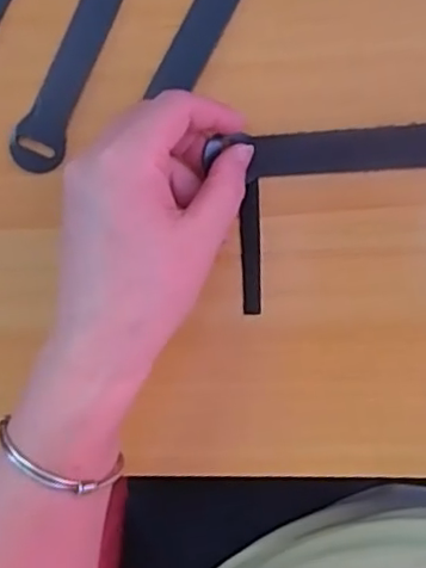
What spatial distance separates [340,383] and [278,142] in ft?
0.382

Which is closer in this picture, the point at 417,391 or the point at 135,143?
the point at 135,143

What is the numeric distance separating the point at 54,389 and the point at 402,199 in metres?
0.175

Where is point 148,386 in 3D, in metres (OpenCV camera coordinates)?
(-0.029, 0.046, 0.324)

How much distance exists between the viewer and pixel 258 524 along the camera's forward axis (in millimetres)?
393

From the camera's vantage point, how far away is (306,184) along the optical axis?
0.329 m

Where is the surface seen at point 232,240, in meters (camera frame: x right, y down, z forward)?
(0.009, -0.021, 0.333)

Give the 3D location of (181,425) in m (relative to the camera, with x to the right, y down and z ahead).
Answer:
(-0.014, 0.064, 0.328)

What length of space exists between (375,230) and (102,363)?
0.462ft

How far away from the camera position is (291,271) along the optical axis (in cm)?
33.5

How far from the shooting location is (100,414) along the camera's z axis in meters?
0.280

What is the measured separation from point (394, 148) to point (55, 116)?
163 mm

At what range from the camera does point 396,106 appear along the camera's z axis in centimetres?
31.6

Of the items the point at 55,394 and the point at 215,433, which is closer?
the point at 55,394

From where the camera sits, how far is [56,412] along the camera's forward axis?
28.0cm

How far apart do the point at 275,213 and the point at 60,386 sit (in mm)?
126

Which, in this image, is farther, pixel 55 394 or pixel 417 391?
pixel 417 391

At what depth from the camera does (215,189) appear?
0.301 m

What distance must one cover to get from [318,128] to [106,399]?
152 mm

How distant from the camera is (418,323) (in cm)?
32.9

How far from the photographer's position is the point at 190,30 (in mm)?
331
